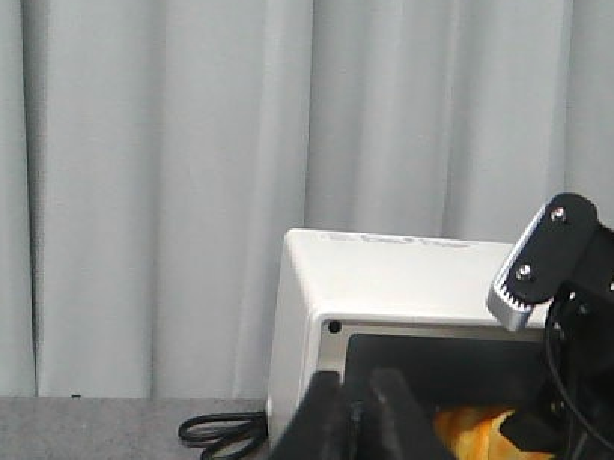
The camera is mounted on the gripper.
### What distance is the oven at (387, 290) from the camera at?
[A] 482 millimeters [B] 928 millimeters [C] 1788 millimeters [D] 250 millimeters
A

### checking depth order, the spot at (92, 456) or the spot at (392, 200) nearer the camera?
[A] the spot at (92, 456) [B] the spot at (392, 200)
A

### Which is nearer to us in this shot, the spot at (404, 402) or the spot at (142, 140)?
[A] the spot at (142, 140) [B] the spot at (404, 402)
B

